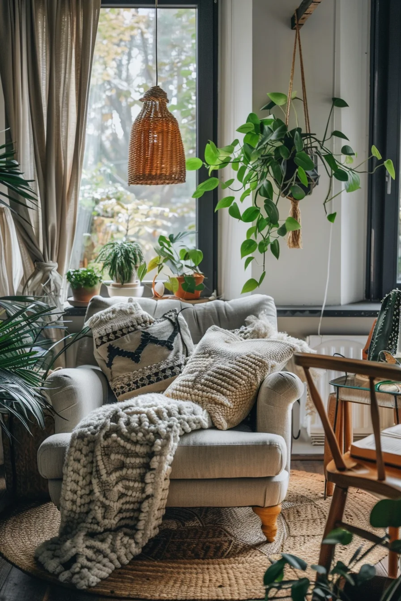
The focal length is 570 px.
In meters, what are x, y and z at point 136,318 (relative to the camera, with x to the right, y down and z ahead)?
(-0.29, 0.08, 2.56)

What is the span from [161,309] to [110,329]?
33 cm

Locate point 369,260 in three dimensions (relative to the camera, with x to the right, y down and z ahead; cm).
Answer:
(97, -23, 328)

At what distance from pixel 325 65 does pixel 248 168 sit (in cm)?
72

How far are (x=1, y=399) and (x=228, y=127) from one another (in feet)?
6.52

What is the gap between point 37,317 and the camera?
2.03m

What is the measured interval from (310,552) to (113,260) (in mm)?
1775

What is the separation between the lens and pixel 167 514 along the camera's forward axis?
2.35m

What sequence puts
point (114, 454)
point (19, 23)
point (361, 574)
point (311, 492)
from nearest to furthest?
1. point (361, 574)
2. point (114, 454)
3. point (311, 492)
4. point (19, 23)

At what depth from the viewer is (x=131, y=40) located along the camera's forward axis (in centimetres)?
323

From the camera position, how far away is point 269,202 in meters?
2.74

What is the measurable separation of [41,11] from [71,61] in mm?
309

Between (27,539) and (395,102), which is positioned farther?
(395,102)

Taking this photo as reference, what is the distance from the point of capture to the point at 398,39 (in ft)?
10.3

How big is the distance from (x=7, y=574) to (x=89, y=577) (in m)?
0.31

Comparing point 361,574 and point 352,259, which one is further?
point 352,259

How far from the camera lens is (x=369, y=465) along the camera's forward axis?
5.26 feet

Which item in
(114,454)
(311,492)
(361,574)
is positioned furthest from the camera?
(311,492)

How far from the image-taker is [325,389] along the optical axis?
300 cm

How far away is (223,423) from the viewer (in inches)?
84.0

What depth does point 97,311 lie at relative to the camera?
2693 millimetres

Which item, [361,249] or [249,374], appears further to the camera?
[361,249]

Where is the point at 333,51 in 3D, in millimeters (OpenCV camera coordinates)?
(709, -1329, 3033)
